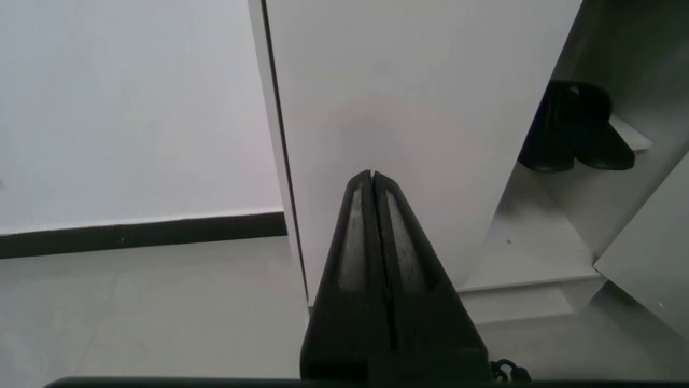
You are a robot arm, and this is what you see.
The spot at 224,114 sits 0.512 meters from the camera.
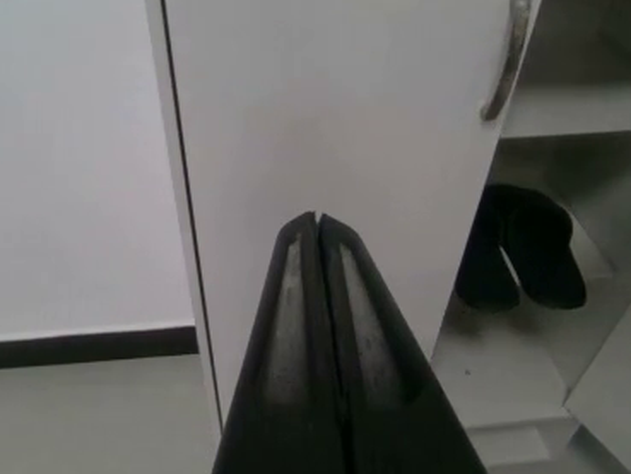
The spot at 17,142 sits 0.580 meters from the camera.
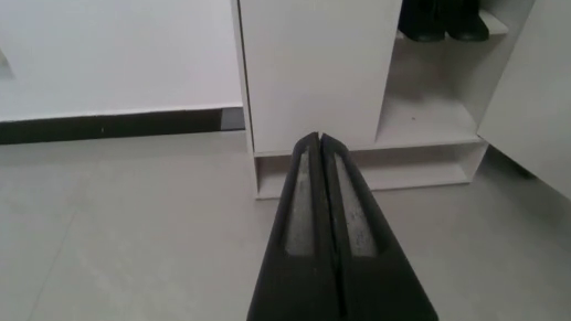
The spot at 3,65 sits 0.721 meters from the camera.
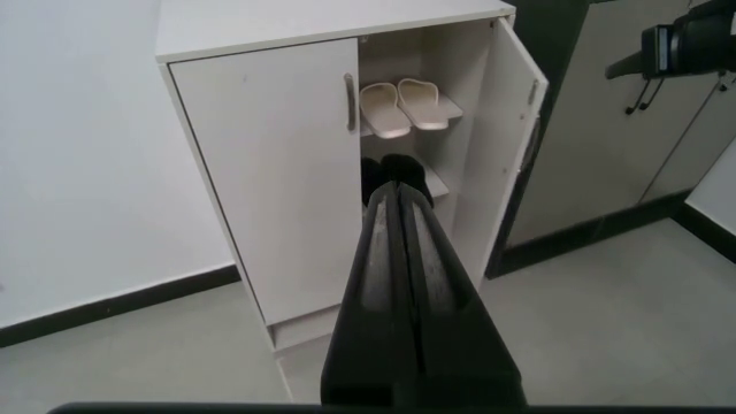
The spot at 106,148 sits 0.657 meters from the camera.
